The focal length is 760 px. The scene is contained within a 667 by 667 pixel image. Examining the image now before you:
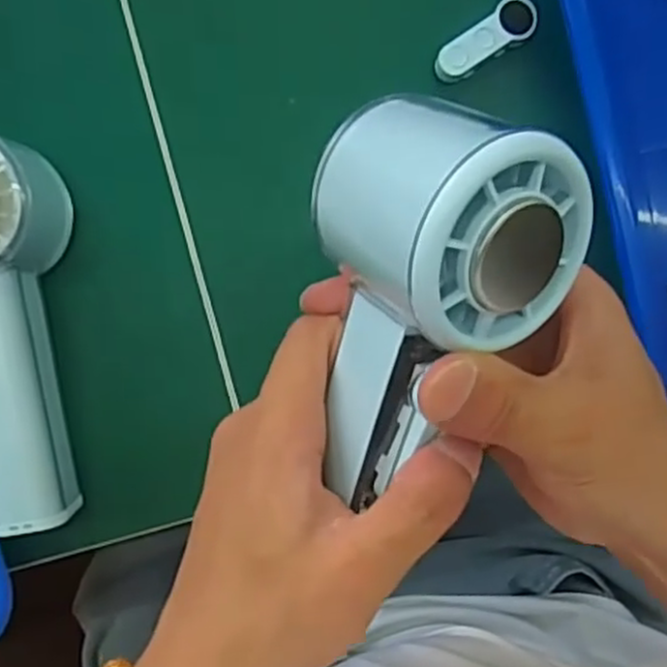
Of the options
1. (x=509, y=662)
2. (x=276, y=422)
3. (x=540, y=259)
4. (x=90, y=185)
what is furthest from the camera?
(x=90, y=185)

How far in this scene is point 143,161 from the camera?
0.344 m

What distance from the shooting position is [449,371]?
191 millimetres

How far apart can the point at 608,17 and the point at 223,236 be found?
0.666ft

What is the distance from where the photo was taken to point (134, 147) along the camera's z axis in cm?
34.3

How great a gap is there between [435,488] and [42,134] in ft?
0.786

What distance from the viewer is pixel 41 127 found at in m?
0.341

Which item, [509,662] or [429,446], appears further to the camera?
[509,662]

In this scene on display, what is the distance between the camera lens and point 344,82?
1.160 ft

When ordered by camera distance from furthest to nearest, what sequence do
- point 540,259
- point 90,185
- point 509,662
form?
1. point 90,185
2. point 509,662
3. point 540,259

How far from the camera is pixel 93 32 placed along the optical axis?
0.345 m

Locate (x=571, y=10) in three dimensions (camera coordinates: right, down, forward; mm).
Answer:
(102, -136, 326)

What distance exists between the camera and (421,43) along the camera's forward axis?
350 mm

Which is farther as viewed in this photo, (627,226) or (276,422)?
(627,226)

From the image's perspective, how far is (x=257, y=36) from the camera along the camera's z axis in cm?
35.2

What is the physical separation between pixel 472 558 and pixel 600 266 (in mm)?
175

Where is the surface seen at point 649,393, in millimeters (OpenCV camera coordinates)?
(94, 18, 216)

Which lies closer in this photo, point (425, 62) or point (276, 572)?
point (276, 572)

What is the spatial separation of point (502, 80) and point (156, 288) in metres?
0.182

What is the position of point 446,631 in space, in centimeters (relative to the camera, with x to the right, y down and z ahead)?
(5.4, 14.2, 34.6)

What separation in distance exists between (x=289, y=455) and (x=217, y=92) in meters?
0.198

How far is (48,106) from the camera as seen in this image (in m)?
0.343
